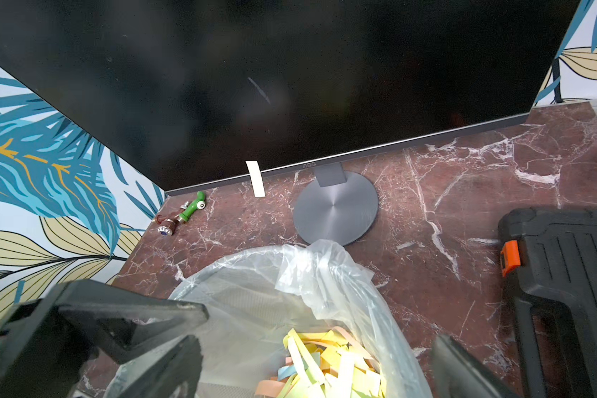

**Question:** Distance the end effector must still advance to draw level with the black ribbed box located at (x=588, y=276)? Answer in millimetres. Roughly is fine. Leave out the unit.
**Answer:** 164

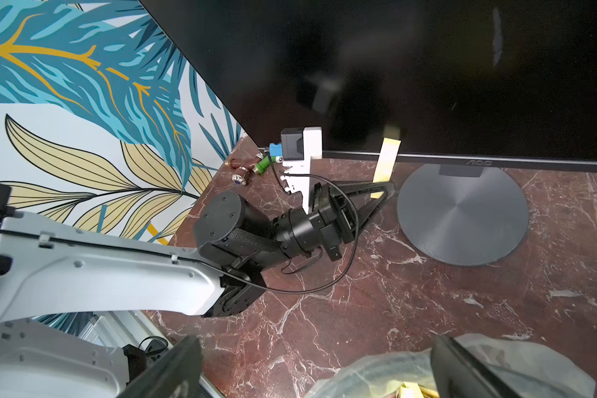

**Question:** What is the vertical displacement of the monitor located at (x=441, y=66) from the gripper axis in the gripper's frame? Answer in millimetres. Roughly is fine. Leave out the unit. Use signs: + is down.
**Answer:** -98

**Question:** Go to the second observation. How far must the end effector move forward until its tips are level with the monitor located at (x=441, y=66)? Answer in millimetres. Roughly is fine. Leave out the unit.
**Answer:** 156

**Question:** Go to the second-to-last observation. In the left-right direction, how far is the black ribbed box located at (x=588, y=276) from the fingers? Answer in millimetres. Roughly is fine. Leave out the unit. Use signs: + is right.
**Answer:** +327

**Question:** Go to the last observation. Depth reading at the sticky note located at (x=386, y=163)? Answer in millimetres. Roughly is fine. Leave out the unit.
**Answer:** 313

